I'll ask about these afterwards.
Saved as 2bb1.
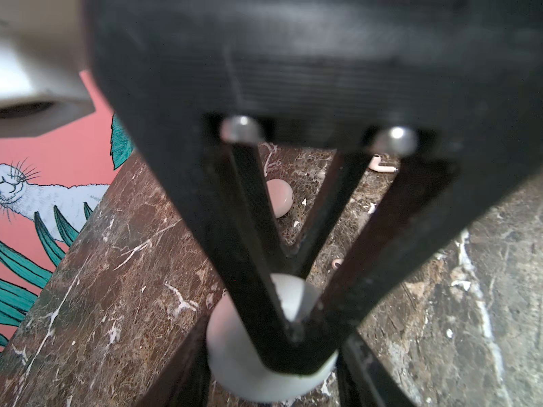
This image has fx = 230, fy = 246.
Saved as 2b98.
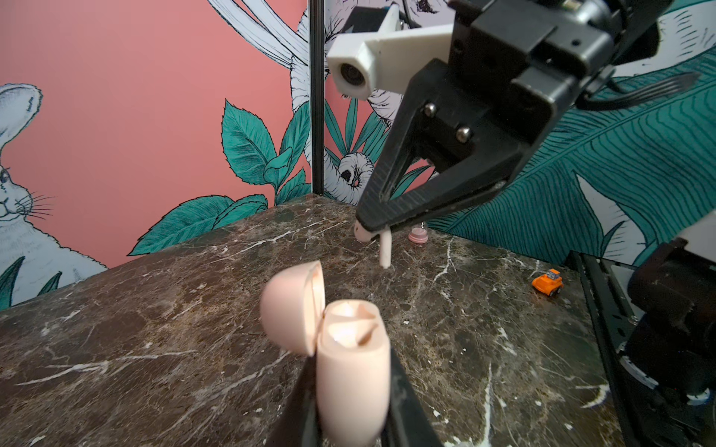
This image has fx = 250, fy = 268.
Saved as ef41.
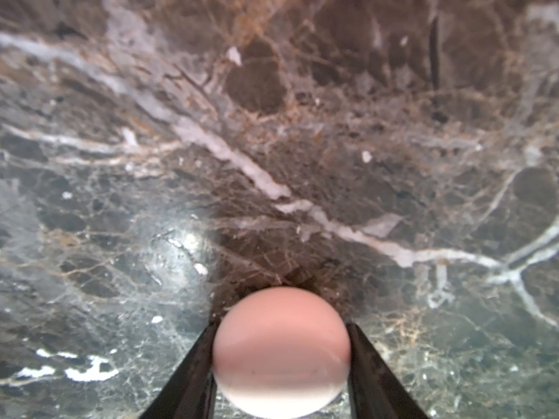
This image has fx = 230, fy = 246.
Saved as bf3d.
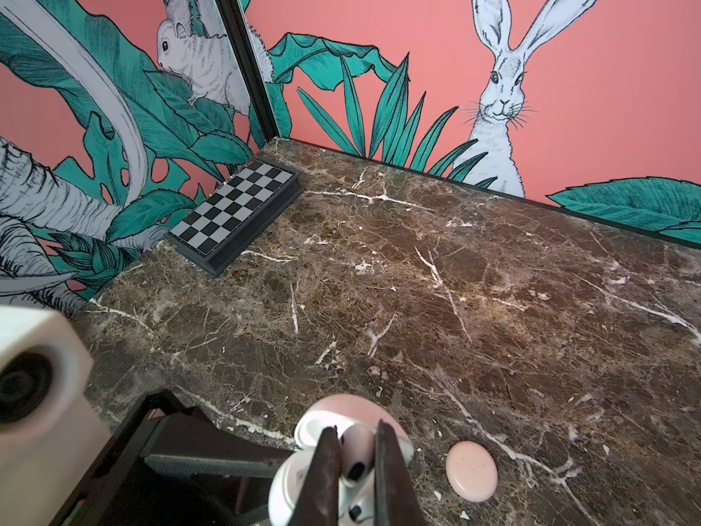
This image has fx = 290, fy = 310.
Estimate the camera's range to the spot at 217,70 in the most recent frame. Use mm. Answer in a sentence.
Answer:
The camera depth at the spot at 217,70 in the most recent frame is 643 millimeters.
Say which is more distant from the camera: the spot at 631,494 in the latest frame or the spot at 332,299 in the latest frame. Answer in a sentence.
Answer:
Of the pair the spot at 631,494 in the latest frame and the spot at 332,299 in the latest frame, the one farther out is the spot at 332,299 in the latest frame.
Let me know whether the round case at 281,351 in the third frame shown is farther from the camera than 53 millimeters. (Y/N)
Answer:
Y
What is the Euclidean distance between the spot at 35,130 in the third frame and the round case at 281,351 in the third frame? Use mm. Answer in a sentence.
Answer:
The Euclidean distance from the spot at 35,130 in the third frame to the round case at 281,351 in the third frame measures 92 millimeters.
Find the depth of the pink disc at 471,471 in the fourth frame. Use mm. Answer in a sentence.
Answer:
The depth of the pink disc at 471,471 in the fourth frame is 289 millimeters.
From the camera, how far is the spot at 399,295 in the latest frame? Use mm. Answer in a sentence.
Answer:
The camera is separated from the spot at 399,295 in the latest frame by 442 millimeters.
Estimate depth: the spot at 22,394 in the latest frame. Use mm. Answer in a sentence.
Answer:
Seen from the camera, the spot at 22,394 in the latest frame lies at a depth of 84 millimeters.
